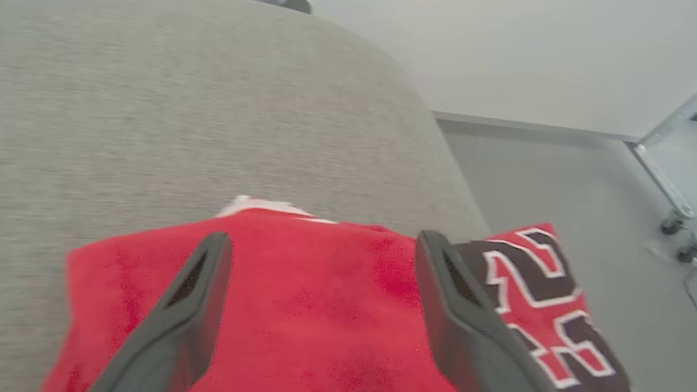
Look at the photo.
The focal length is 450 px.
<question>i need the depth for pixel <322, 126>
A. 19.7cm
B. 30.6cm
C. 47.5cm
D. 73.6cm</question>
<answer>B</answer>
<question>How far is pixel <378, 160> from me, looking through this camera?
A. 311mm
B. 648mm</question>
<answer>A</answer>
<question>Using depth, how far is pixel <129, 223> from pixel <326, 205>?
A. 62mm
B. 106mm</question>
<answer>B</answer>
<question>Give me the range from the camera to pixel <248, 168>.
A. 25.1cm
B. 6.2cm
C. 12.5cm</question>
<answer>A</answer>
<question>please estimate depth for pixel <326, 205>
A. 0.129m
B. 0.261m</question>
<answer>B</answer>
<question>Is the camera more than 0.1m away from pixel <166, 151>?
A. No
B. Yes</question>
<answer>B</answer>
